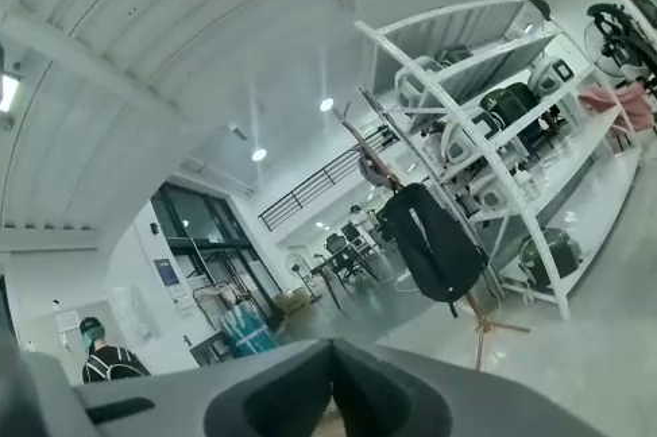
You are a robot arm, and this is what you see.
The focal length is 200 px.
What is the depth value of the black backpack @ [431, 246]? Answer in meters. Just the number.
0.866

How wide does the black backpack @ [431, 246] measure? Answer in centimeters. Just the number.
31.0

